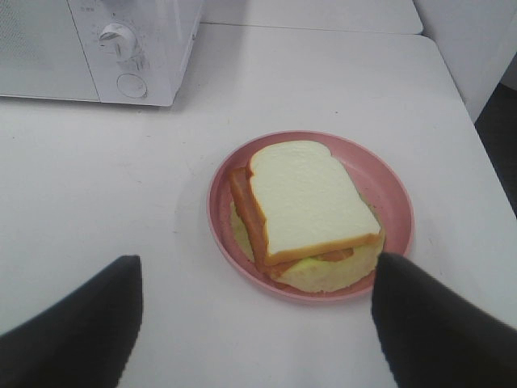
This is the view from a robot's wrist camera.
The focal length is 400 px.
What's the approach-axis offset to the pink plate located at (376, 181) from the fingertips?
Approx. 0.314 meters
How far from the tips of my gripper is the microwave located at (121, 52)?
Approx. 0.394 meters
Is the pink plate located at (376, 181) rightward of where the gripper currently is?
Yes
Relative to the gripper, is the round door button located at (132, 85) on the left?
Yes
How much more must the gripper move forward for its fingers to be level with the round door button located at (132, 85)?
Approx. 0.405 meters
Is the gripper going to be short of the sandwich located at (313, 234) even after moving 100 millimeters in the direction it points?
Yes
